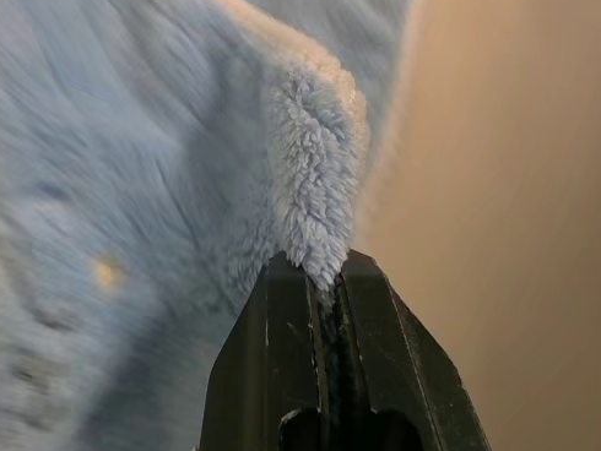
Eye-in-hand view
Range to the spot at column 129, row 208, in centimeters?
Estimated at 10.4cm.
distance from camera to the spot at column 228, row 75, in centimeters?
The camera is 11.3cm from the spot at column 228, row 75.
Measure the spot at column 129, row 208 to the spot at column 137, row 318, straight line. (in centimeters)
That's roughly 2.4cm.
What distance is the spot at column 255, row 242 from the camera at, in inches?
Roughly 3.7in.
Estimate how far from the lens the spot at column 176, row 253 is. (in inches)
The spot at column 176, row 253 sits about 4.1in away.
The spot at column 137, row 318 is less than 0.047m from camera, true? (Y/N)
N.
